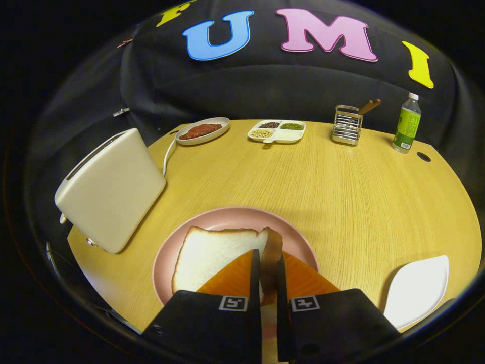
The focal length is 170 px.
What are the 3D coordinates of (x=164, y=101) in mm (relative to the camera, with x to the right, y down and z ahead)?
(-437, -484, 714)

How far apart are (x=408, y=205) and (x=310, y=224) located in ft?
0.67

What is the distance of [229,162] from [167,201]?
6.84 inches

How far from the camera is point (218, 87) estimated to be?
583mm

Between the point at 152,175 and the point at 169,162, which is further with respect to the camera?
the point at 169,162

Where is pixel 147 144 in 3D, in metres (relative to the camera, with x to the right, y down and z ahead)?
(-0.601, -0.267, 0.883)

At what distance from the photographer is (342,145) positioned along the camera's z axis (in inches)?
14.79

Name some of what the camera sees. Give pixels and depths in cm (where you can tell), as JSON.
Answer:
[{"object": "white bread slice", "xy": [213, 253]}, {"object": "pink plate", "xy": [233, 217], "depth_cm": 23.4}, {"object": "white toaster", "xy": [111, 189]}, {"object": "round wooden worktop", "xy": [326, 187], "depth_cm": 27.1}]

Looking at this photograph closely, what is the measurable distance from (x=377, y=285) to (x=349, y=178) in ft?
0.77

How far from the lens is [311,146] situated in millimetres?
389

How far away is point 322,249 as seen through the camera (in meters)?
0.18

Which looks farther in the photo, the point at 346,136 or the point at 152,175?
the point at 346,136

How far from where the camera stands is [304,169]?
0.32m

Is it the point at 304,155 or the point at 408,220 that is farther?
the point at 304,155

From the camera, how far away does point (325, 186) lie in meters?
0.27

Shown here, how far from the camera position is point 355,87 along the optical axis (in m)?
0.38

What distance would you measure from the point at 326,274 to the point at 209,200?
0.768ft

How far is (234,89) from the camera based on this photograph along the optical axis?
0.57 meters
